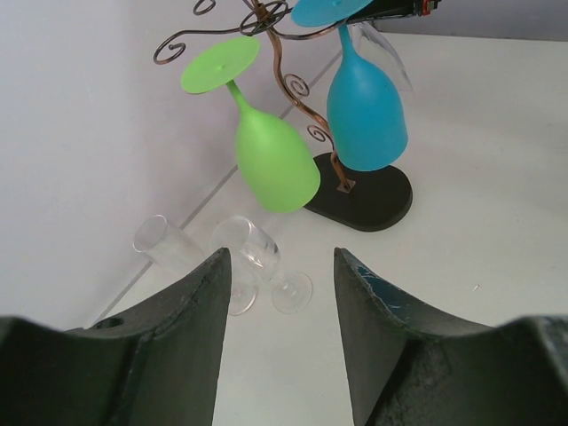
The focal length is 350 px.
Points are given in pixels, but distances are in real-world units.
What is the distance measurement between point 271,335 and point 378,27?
0.789m

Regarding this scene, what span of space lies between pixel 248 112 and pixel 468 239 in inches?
13.31

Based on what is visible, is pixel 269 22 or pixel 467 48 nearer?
pixel 269 22

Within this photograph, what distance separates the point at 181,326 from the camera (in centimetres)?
7.8

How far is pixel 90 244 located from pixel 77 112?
0.247 metres

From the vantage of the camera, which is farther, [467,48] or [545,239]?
[467,48]

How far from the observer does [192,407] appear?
0.284 feet

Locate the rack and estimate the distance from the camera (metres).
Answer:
(368, 191), 0.559 metres

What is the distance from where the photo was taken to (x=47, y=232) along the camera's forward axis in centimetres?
59.7

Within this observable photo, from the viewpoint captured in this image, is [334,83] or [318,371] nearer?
[334,83]

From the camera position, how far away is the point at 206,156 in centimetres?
74.6

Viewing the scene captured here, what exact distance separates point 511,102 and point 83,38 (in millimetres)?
681

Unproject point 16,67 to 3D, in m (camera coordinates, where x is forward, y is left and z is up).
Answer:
(0.489, 0.386, 0.210)

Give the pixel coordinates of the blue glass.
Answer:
(366, 110)

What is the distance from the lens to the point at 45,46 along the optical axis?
0.501 metres

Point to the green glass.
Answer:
(272,160)

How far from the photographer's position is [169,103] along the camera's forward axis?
65.0 centimetres

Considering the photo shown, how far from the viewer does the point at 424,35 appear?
2.433 ft

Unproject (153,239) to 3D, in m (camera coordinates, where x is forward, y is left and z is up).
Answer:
(0.429, 0.165, -0.032)

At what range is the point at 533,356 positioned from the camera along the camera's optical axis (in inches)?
1.36
